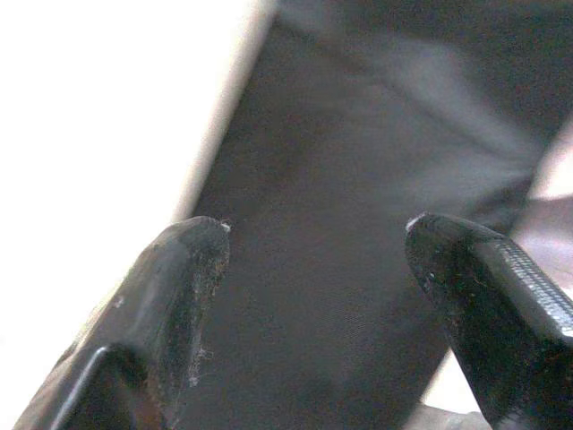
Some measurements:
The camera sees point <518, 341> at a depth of 6.1 cm.
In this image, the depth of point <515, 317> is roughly 6.2 cm.
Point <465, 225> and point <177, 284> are 6.3 cm apart.
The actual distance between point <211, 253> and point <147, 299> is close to 2.6 cm.
